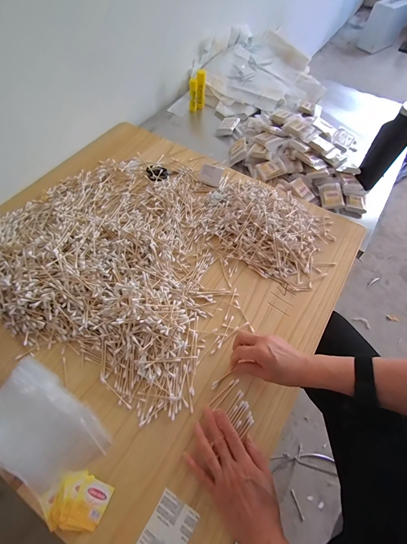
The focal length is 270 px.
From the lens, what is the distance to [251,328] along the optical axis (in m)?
0.512

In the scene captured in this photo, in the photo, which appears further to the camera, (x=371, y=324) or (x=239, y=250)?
(x=371, y=324)

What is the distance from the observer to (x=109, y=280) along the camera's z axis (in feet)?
1.739

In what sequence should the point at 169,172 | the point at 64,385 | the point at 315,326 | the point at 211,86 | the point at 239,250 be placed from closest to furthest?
the point at 64,385, the point at 315,326, the point at 239,250, the point at 169,172, the point at 211,86

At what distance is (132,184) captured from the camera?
68.8 cm

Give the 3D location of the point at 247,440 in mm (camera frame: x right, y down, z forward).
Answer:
(67, 257, 416)

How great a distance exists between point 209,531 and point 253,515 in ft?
0.236

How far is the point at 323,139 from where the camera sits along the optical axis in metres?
0.736

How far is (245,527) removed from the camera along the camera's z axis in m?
0.347

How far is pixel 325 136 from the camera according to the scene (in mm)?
746

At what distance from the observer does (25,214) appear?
24.15 inches

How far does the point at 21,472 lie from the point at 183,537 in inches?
9.37

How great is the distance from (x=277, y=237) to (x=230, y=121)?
516mm

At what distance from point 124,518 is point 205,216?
1.776 feet

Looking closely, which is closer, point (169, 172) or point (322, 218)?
point (322, 218)

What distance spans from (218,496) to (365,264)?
1061 mm

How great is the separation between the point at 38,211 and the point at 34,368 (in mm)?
366

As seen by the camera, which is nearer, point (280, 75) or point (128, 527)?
point (128, 527)

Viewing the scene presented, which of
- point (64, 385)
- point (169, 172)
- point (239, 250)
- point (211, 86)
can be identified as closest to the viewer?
point (64, 385)

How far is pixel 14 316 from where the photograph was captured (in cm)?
48.6

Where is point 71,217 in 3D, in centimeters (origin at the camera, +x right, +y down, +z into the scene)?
(-28.8, -11.9, 59.7)

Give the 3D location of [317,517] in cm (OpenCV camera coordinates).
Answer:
(31.3, 67.7, 75.2)

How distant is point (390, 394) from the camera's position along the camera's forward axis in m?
0.345
